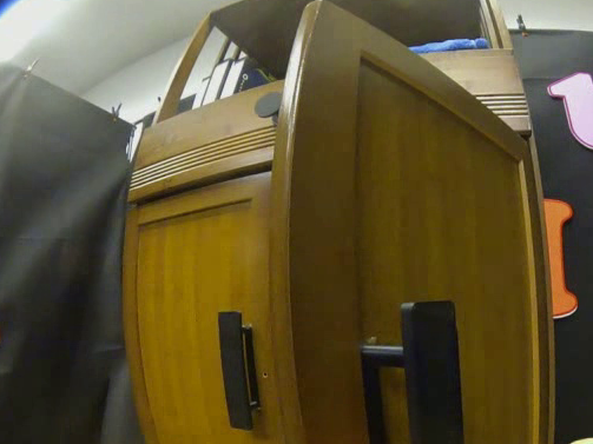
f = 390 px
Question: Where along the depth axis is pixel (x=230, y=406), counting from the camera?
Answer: That's 384 mm.

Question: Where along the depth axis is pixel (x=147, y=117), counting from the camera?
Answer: That's 1529 mm.

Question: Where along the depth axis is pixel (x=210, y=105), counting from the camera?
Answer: That's 565 mm.

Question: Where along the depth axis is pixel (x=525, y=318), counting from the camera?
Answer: That's 265 mm.

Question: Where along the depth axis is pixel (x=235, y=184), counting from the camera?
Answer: That's 486 mm.

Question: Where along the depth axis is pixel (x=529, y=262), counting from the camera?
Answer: That's 287 mm.

